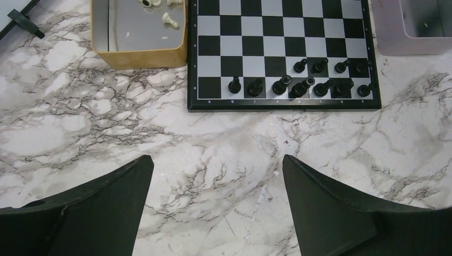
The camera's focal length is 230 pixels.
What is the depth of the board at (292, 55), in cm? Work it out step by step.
True span ≈ 27.8 cm
Opposite edges: (188, 55), (374, 55)
Span in pixels = 374 - 188 = 186 px
Distance from the camera = focal length · true span / span in pixels = 230 · 27.8 / 186 = 34.4 cm
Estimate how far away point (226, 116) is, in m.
0.334
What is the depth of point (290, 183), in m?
0.132
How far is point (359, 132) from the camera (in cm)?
34.3
